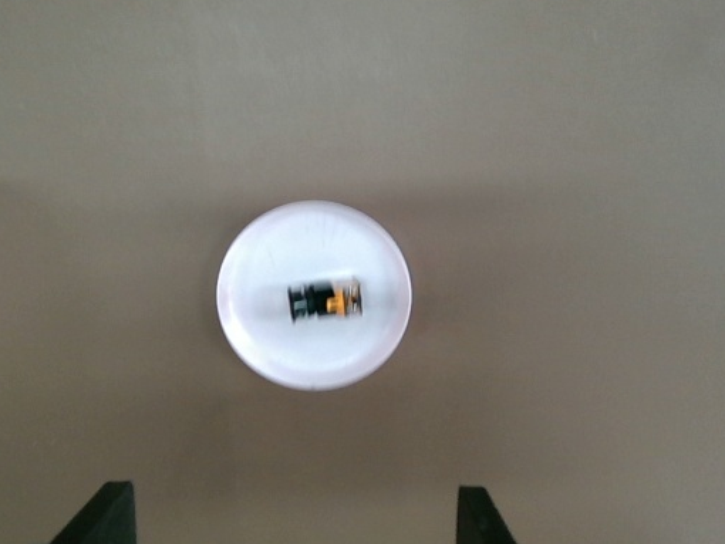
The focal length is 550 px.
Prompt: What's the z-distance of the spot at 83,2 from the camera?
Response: 46.2 cm

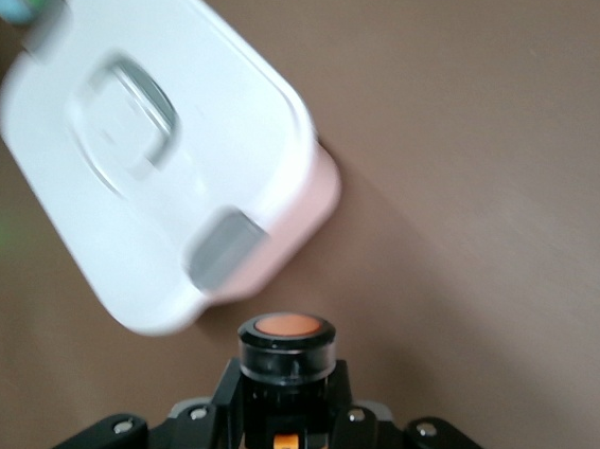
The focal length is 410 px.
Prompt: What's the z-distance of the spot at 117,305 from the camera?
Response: 34.3 cm

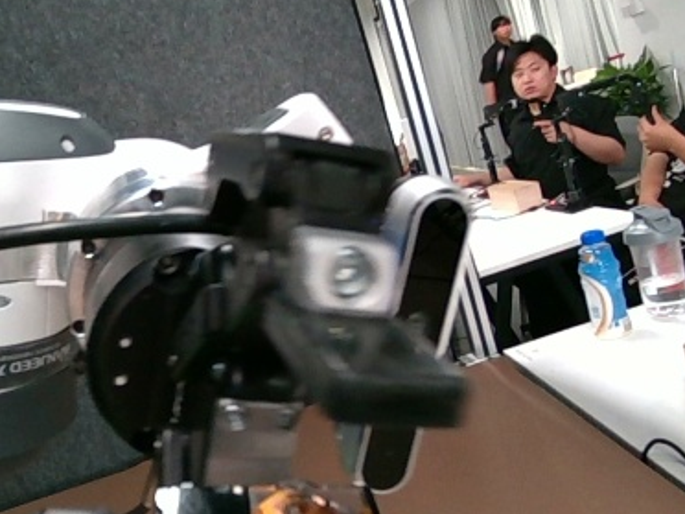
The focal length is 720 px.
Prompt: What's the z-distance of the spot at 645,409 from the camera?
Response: 104.0 cm

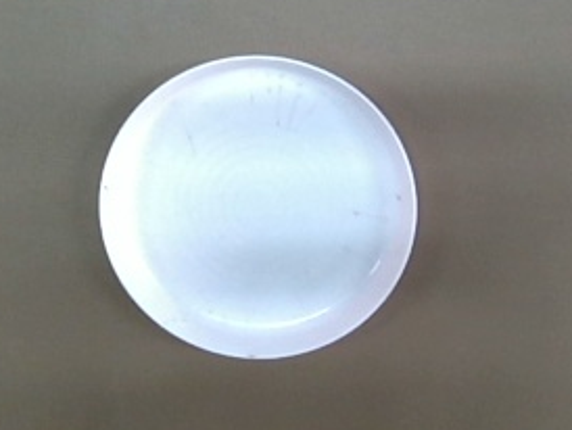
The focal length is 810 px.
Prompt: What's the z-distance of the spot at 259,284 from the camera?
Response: 50.3 cm

